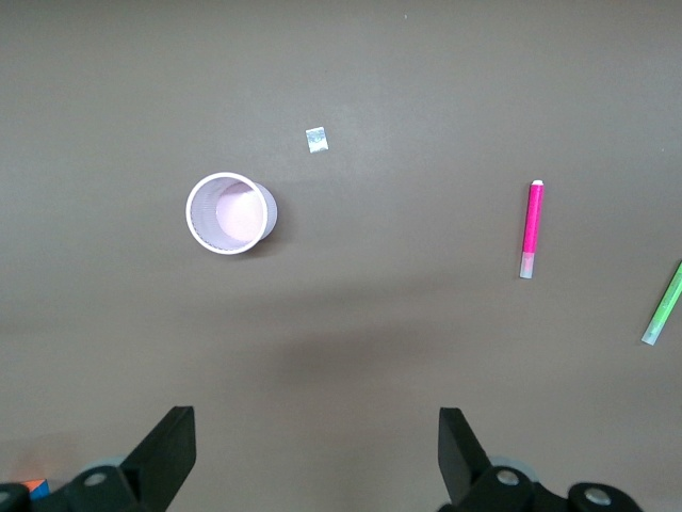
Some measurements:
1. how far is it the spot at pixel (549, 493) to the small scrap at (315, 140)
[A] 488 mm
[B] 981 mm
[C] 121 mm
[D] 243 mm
[A] 488 mm
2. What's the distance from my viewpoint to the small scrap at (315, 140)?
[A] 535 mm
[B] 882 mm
[A] 535 mm
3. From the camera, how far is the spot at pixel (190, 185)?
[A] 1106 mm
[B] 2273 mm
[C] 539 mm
[C] 539 mm
